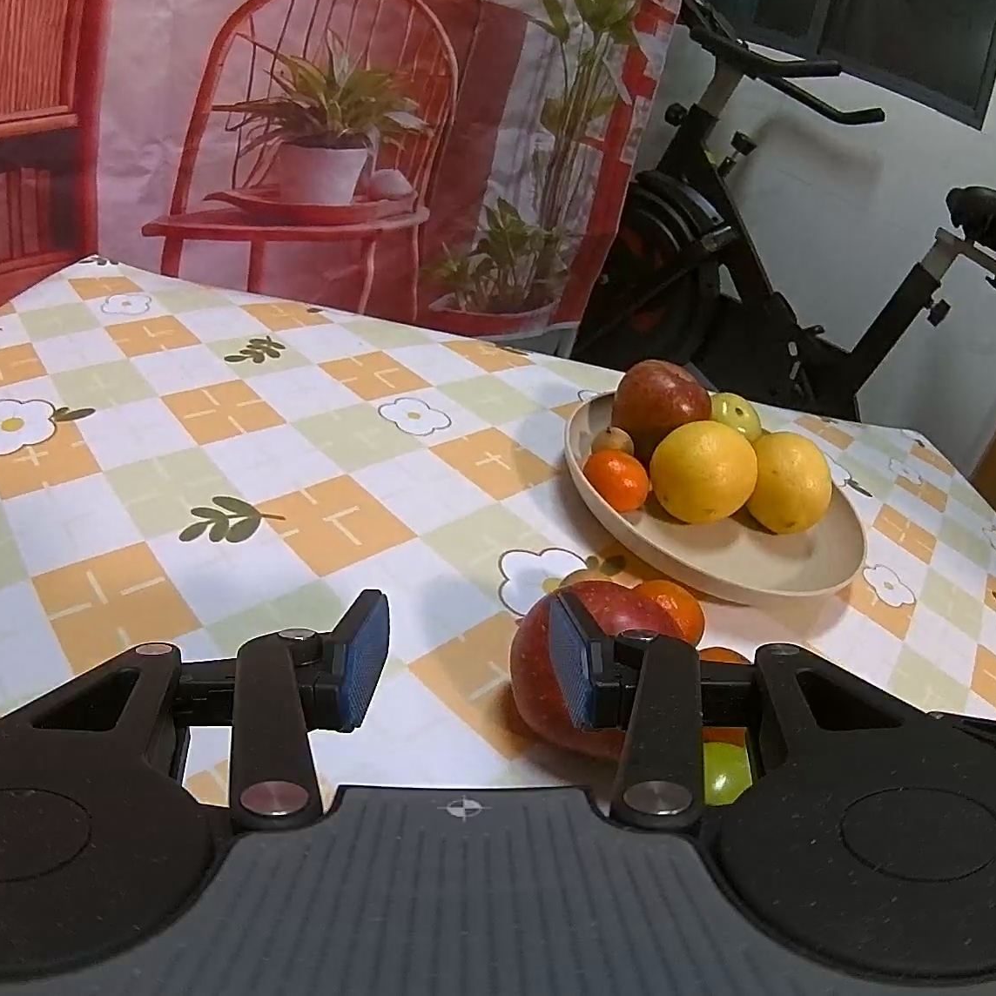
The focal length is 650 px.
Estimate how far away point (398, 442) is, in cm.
36.7
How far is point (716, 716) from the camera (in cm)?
9.6
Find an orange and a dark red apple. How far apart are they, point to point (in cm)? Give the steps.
Orange: pixel (616, 474), depth: about 33.6 cm
Dark red apple: pixel (616, 609), depth: about 20.4 cm
Offset in the image plane: about 5.0 cm
Depth offset = 33.6 - 20.4 = 13.2 cm
Straight-line distance = sqrt(offset in the image plane^2 + depth offset^2) = sqrt(5.0^2 + 13.2^2) = 14.1 cm
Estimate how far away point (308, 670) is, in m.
0.101
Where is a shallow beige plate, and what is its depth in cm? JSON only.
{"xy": [737, 561], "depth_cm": 33.5}
